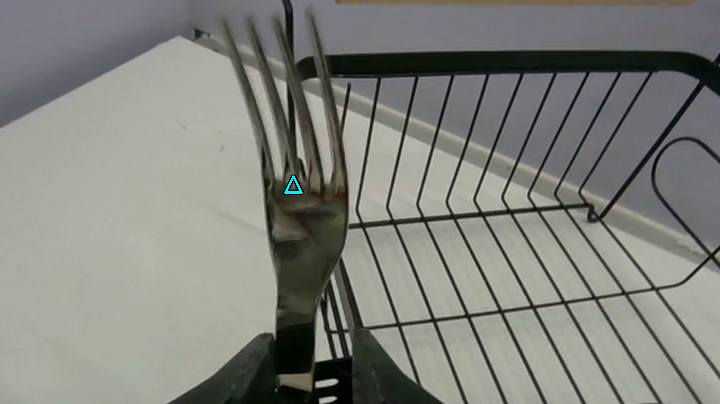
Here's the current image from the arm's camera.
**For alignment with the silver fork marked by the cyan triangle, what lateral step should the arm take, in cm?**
left by 0.3 centimetres

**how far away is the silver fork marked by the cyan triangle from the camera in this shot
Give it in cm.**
11.3 centimetres

